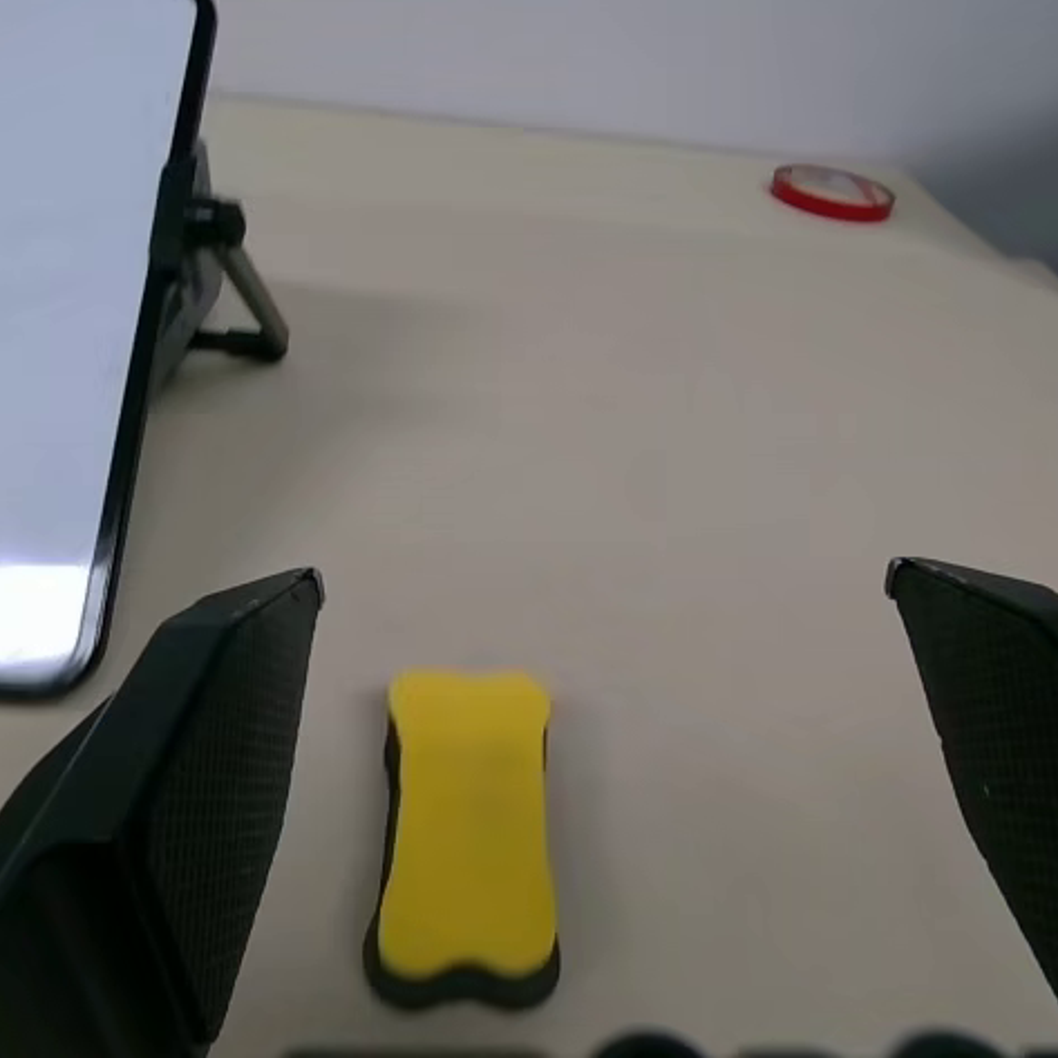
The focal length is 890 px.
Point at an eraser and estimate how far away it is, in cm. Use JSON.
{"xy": [461, 835], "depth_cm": 17.0}
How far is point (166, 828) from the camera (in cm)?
6.2
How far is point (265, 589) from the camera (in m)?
0.092
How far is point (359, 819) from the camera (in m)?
0.191
